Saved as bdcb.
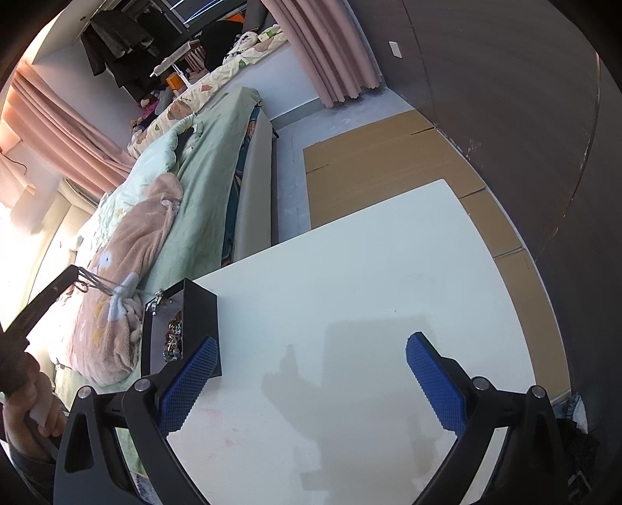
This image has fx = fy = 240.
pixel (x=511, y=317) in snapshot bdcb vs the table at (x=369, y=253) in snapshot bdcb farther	table at (x=369, y=253) in snapshot bdcb
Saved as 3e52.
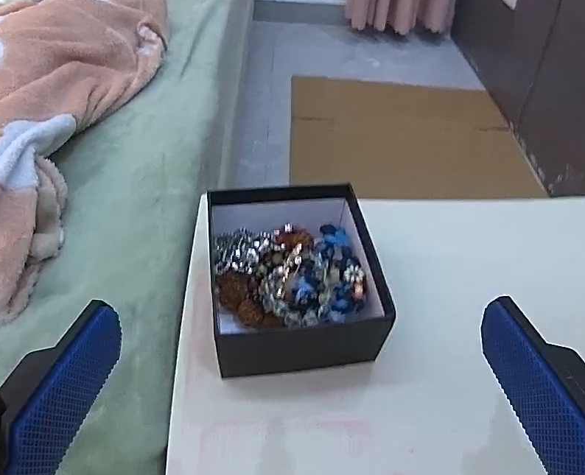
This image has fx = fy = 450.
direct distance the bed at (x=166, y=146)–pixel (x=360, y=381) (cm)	30.1
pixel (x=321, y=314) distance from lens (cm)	27.4
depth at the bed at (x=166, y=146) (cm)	44.9
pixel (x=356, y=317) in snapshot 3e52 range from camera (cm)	29.4
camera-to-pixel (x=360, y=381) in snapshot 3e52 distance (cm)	29.1
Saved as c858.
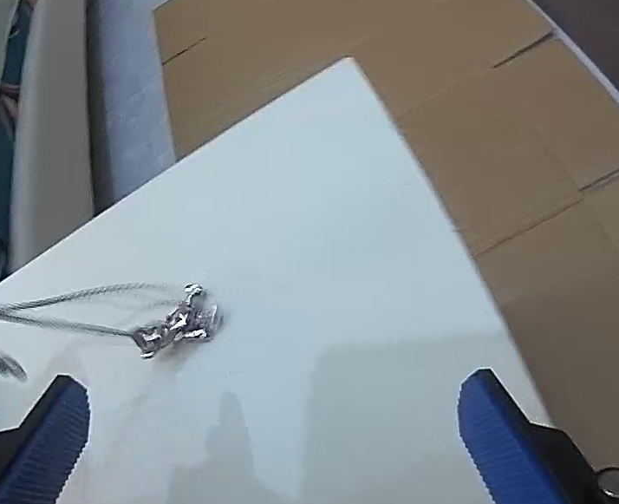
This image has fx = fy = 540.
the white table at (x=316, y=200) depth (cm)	23.9
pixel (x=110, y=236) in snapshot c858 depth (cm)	28.9
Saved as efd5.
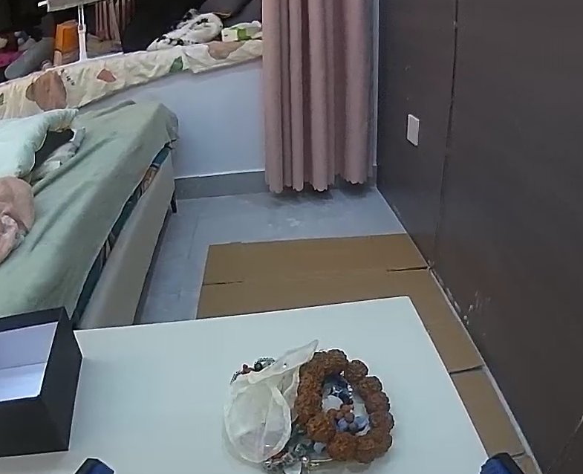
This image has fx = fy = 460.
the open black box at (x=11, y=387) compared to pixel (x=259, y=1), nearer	open black box at (x=11, y=387)
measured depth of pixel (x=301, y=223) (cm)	167.3
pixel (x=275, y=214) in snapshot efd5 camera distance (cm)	175.4
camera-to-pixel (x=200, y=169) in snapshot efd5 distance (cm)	190.7
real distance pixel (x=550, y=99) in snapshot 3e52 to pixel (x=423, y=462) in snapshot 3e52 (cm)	112.4
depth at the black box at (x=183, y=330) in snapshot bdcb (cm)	23.2
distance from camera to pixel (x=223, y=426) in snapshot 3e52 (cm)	26.4
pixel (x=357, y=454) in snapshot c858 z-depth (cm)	18.9
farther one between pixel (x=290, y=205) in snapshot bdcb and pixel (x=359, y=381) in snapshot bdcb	pixel (x=290, y=205) in snapshot bdcb
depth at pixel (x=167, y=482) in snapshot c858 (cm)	21.6
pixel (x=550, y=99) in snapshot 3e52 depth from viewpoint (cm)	104.6
